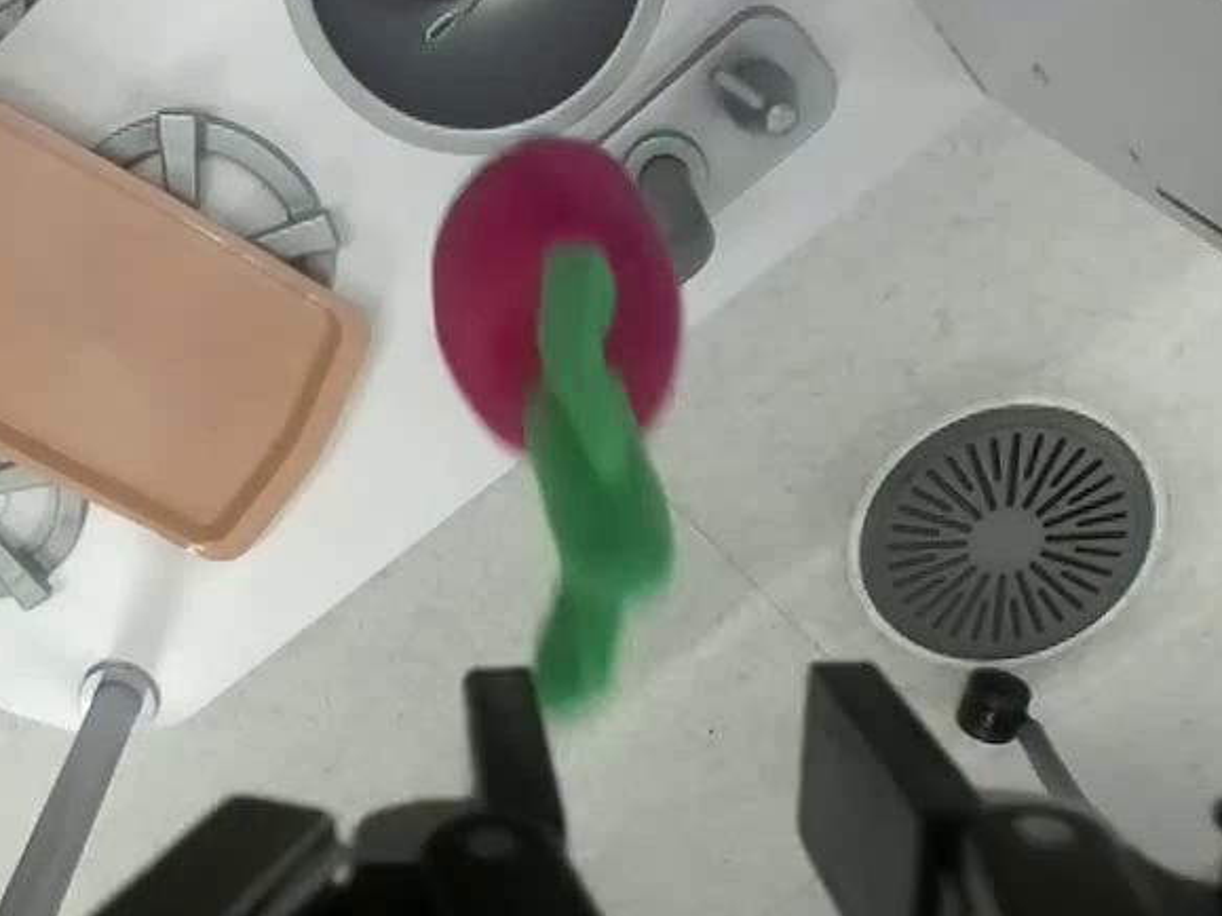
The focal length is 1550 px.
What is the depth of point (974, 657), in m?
1.225
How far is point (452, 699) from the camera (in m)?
1.322
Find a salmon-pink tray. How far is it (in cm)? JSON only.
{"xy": [102, 319], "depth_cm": 69.8}
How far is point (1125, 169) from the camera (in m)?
0.480
